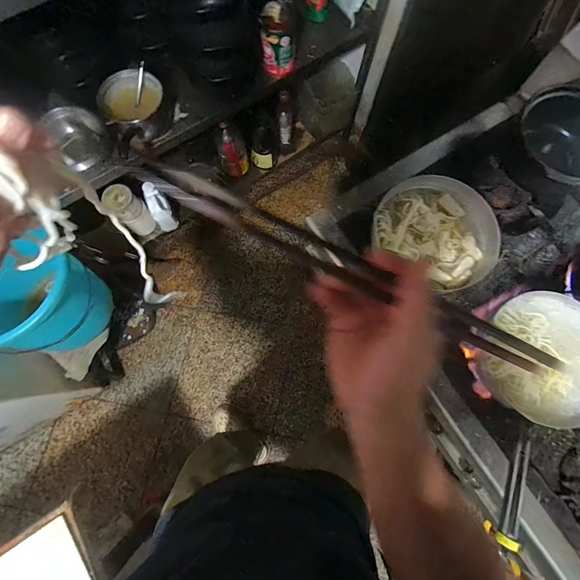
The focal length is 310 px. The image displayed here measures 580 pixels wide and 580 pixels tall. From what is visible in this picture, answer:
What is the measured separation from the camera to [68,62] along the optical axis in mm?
763

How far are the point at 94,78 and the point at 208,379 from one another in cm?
110.9

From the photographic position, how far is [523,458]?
524 mm

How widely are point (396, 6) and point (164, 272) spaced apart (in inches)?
51.28

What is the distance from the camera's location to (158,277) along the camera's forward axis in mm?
1410

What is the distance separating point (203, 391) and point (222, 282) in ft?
1.615

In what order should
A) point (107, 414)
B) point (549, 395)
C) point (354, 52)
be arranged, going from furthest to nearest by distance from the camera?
1. point (107, 414)
2. point (354, 52)
3. point (549, 395)

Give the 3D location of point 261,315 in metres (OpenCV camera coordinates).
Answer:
(-0.130, 0.118, 1.449)

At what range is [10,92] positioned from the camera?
668 millimetres

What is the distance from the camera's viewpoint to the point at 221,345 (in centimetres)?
141.0

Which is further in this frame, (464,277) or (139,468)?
(139,468)

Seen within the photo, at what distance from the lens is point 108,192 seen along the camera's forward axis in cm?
103.8

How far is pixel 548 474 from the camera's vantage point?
619 millimetres

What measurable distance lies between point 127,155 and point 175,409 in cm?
99.7

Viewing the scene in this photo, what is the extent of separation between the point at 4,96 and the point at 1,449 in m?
1.425

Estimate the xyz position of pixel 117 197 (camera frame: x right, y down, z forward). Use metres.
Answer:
(-0.585, -0.315, 1.067)

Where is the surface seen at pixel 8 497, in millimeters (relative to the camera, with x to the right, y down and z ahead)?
(-1165, 859, 1306)

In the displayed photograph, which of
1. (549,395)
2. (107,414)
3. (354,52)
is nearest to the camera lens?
(549,395)

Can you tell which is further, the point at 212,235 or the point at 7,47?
the point at 212,235

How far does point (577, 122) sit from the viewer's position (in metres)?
0.693

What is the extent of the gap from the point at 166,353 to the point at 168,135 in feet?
2.943

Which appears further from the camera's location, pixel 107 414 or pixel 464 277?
pixel 107 414

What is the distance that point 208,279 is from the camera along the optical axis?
1474mm
